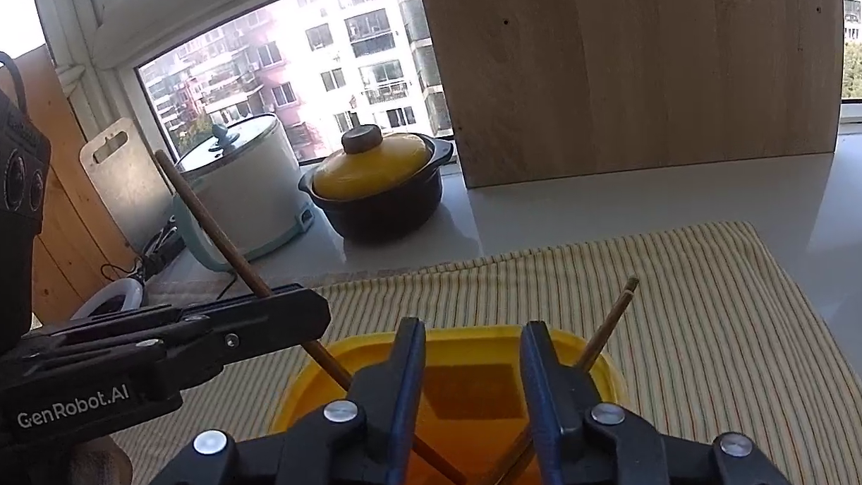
Please tell me how long the yellow lid at pixel (374, 163) is. (Unit: m) A rough figure will do. about 0.14 meters
How far back from the lens is the yellow lid at pixel (374, 163), in m? A rough figure will do. about 0.48 meters
How far would I have to move to get from the yellow lid at pixel (374, 163) to the striped cloth at pixel (718, 344) in a straight line, in m? A rough figure will do. about 0.39 meters
Could you estimate how far the striped cloth at pixel (718, 344) is from the camera, in m? A rough figure will do. about 0.29 meters
